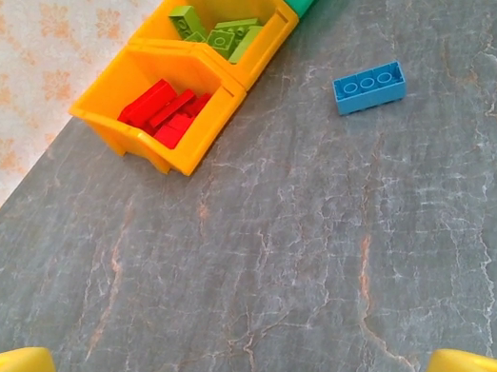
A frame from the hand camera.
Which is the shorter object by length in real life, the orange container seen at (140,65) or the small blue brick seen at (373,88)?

the small blue brick

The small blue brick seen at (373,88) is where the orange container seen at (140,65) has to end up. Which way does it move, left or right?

right

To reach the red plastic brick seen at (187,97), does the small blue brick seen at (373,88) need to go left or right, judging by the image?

left

